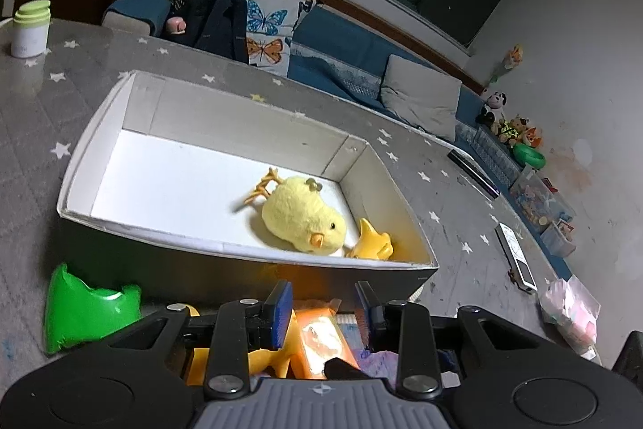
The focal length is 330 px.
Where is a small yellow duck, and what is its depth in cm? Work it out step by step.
Position in the image: (373, 242)
Edge pixels: (359, 238), (393, 249)
Apparent size = sqrt((393 - 359)^2 + (249 - 238)^2) = 36 px
Physical size ≈ 3.4 cm
Depth = focal length * physical size / apparent size = 330 * 3.4 / 36 = 31.2 cm
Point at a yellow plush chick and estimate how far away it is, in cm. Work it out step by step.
Position in the image: (301, 218)
Edge pixels: (281, 238), (321, 187)
Apparent size = sqrt((321 - 281)^2 + (238 - 187)^2) = 65 px
Physical size ≈ 5.5 cm
Depth = focal length * physical size / apparent size = 330 * 5.5 / 65 = 27.9 cm
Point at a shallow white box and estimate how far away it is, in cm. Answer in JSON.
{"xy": [98, 144], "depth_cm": 19.8}
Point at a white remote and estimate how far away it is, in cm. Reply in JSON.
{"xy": [516, 256], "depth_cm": 51.9}
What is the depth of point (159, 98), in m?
0.28
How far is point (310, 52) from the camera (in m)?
1.79
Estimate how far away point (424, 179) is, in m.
0.58
